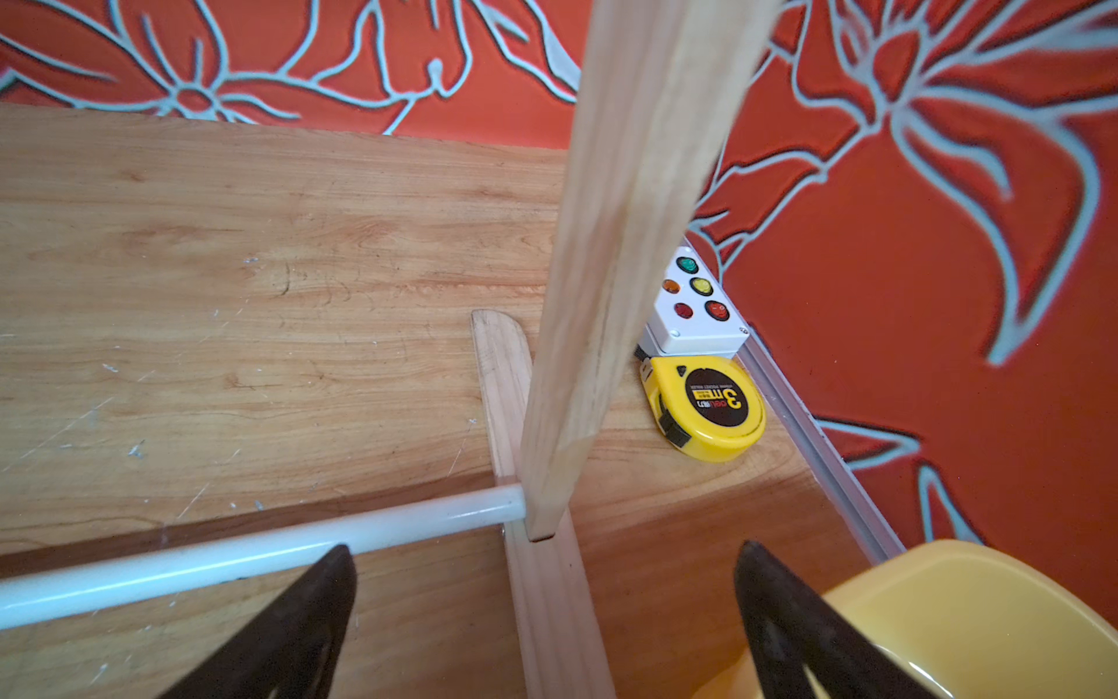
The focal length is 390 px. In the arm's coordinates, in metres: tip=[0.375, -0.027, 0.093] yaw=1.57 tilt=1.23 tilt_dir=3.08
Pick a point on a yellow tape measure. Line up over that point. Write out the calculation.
Yellow tape measure: at (708, 405)
Going straight down, the gripper lands at: (513, 625)
Error right in the image ≈ 0.095 m
Error up in the image ≈ 0.091 m
Image right, in the arm's axes = (cos(yaw), sin(yaw)) = (cos(1.57), sin(1.57)) = (0.001, 1.000)
Image up, in the arm's axes = (-sin(yaw), cos(yaw)) = (-1.000, 0.001)
Move = error right × image right + error up × image up = 0.095 × (0.001, 1.000) + 0.091 × (-1.000, 0.001) = (-0.091, 0.095) m
Goal = tip + move = (0.375, -0.027) + (-0.091, 0.095) = (0.284, 0.068) m
Length of the move = √((-0.091)² + 0.095²) = 0.132 m
Lined up before moving (within 0.02 m)? 0.132 ≥ 0.02, so no
